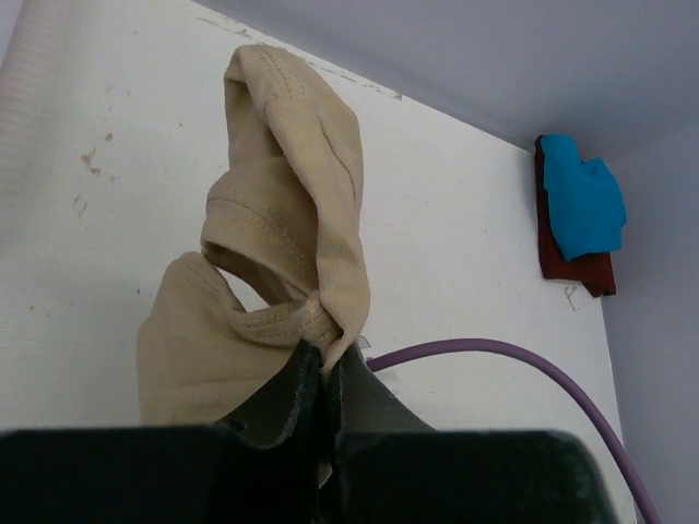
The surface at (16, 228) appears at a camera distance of 34.6 cm.
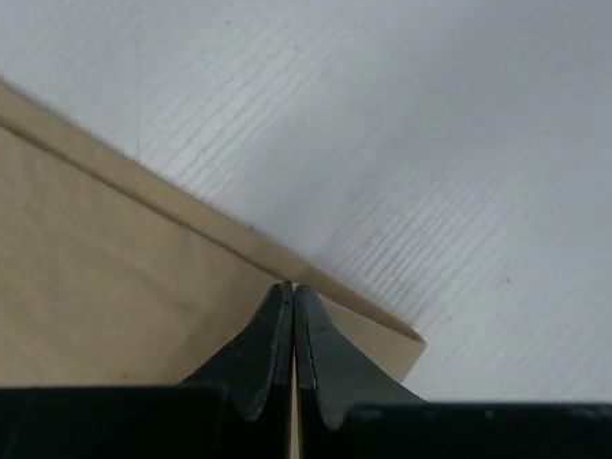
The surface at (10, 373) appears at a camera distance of 19.5 cm.
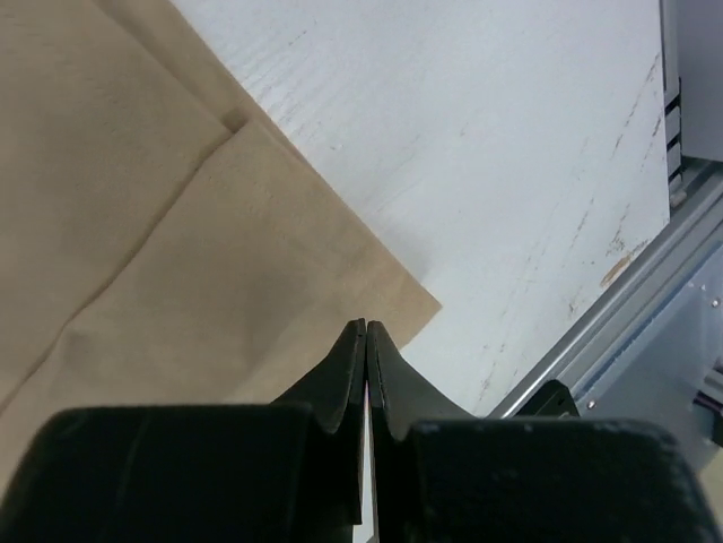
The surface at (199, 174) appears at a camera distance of 13.1 cm.
